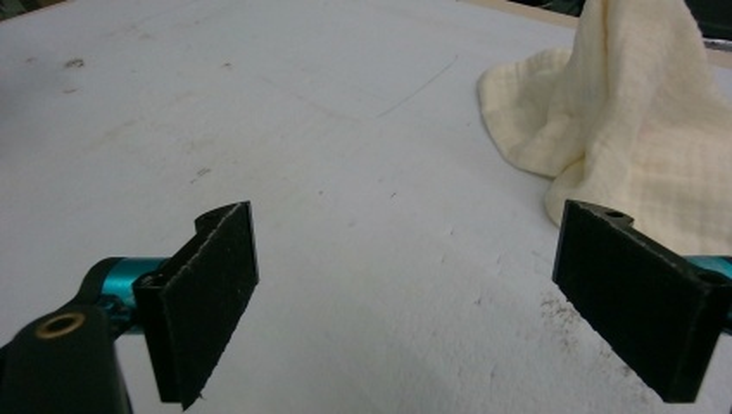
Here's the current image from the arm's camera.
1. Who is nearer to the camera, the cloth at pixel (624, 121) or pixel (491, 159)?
I'd say the cloth at pixel (624, 121).
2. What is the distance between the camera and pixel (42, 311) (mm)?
Somewhere near 186 mm.
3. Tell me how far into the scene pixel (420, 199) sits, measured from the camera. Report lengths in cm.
Its depth is about 22.3 cm.
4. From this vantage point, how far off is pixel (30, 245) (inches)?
Looks like 8.4 in.
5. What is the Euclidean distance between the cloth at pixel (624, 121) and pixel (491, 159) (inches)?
Roughly 2.9 in in a straight line.
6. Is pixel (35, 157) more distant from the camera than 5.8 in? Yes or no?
yes
